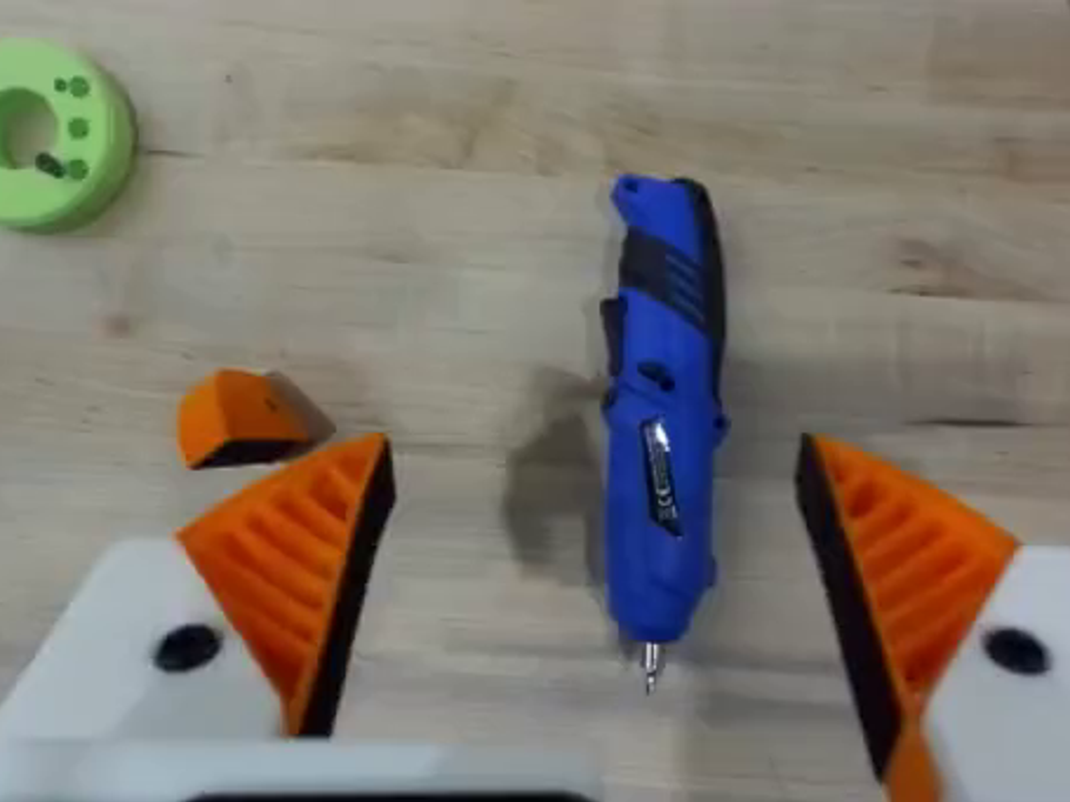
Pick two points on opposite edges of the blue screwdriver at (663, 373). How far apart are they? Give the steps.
True span ~ 20.1 cm
Opposite edges: (660, 179), (669, 642)
Apparent span = sqrt((669 - 660)**2 + (642 - 179)**2) = 463 px
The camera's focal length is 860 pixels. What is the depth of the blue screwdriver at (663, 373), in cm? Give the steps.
Depth = focal length * true span / apparent span = 860 * 20.1 / 463 = 37.3 cm
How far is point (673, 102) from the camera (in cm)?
41.1
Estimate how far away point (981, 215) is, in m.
0.41
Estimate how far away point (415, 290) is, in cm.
41.1
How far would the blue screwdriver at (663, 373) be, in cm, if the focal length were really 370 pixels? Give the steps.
Depth = focal length * true span / apparent span = 370 * 20.1 / 463 = 16.1 cm
